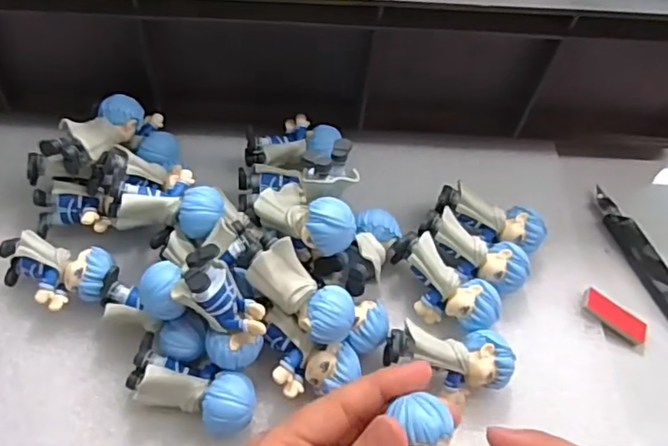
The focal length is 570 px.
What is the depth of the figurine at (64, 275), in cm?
31.5
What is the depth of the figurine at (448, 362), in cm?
28.7
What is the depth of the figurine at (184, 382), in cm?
28.0
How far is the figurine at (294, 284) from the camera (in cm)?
28.2
